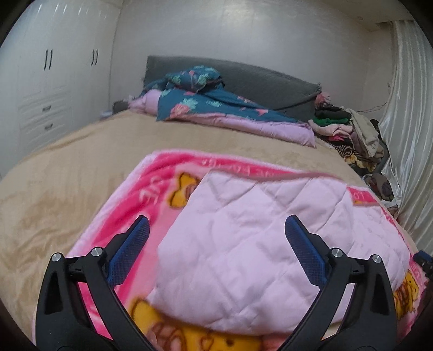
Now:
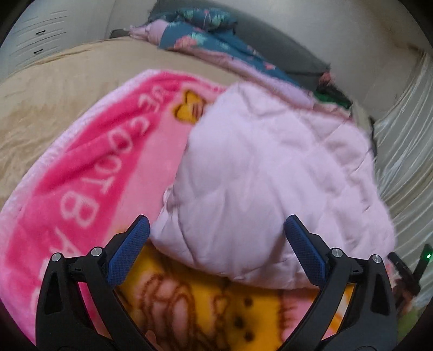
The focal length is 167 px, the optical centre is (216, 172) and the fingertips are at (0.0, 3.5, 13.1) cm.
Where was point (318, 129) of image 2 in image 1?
[281, 198]
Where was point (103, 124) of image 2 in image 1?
[115, 220]
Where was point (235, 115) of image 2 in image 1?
[201, 211]
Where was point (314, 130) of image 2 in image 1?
[278, 200]
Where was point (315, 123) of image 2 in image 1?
[279, 193]
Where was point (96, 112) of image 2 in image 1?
[109, 210]
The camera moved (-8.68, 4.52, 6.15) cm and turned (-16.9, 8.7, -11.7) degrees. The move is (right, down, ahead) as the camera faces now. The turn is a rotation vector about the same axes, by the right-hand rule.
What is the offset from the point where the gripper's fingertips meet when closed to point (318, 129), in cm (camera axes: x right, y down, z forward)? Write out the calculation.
Same point in image 1: (281, 198)
Lens distortion: too large to triangulate
Estimated depth ≈ 19.1 cm
Right of the camera ≈ 14.0 cm
Down from the camera ≈ -5.9 cm
Offset = (right, down, depth) - fingertips = (14.0, -5.9, 19.1) - (0.0, 3.5, 13.1) = (14.0, -9.4, 6.0) cm
Would closing now pinch that exact spot? no
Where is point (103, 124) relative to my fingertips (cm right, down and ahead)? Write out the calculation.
Same point in image 1: (115, 220)
Lens distortion: large, but it mostly cancels out here
Corrected for the turn = (115, 220) rotated by (16.9, -8.7, 11.7) degrees = (76, 146)
Disparity in x = 76 - 103 = -27 px
Pixels from centre = 76 - 216 = -140 px
Depth = (focal length × move right - pixels from centre × move ahead) / disparity = (167 × (-8.68) - (-140) × 6.15) / (-27) = (-1449.56 - (-861)) / (-27) = -588.56 / (-27) = 21.8 cm
Right of the camera ≈ -18.4 cm
Down from the camera ≈ -7.9 cm
Offset = (right, down, depth) - fingertips = (-18.4, -7.9, 21.8) - (0.0, 3.5, 13.1) = (-18.4, -11.4, 8.7) cm
Would closing now pinch that exact spot? no
